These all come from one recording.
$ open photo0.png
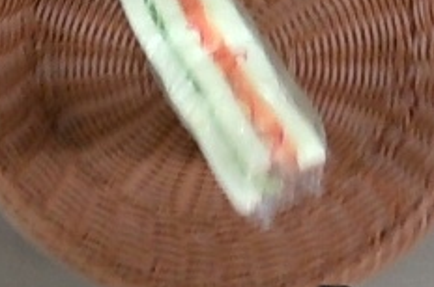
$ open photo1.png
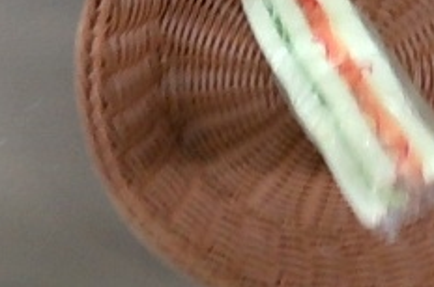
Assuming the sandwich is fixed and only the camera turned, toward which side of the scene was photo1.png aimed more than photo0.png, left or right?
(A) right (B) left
B
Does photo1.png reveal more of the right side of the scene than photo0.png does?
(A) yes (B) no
B
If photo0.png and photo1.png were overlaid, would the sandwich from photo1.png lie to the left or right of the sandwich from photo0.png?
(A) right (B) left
A
